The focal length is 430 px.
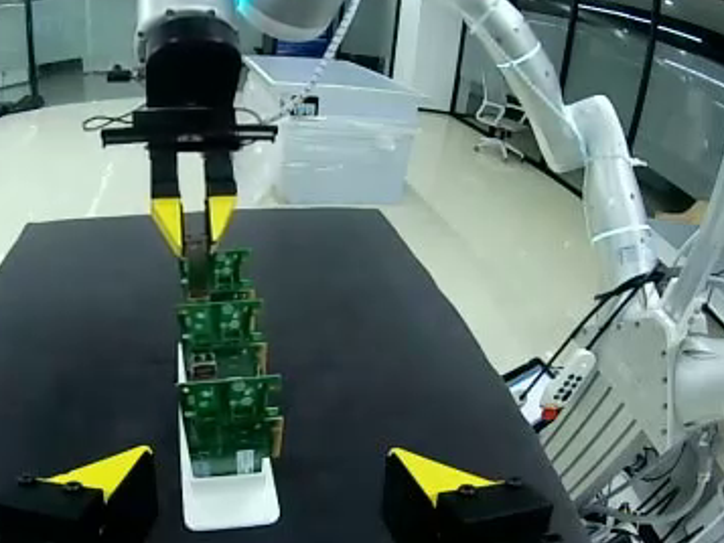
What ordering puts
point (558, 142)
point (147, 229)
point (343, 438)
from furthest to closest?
point (558, 142)
point (147, 229)
point (343, 438)

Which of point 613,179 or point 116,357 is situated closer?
point 116,357

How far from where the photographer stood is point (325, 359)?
0.486m

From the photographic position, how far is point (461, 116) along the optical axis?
220.71 inches

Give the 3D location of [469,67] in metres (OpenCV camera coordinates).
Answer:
(1.542, -2.720, 5.185)

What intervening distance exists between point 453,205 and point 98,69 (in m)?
4.668

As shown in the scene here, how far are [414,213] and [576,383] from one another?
2371 mm

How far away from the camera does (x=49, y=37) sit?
12.436 ft

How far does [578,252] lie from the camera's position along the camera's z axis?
304.4 cm

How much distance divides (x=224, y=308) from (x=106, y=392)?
0.659ft

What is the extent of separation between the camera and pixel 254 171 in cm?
278.9

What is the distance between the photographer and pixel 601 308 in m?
0.673

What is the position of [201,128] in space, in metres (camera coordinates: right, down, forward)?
(-0.116, -0.110, 0.292)

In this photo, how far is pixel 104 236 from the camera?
62.6 centimetres

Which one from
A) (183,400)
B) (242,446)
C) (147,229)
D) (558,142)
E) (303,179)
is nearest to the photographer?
(183,400)

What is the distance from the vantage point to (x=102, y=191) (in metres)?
2.502

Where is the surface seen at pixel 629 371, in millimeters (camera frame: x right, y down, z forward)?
(464, 156, 609)

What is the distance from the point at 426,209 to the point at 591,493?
253.9 cm

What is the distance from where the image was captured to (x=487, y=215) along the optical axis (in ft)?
10.560

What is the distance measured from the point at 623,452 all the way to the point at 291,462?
2.016ft

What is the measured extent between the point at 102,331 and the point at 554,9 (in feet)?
17.572
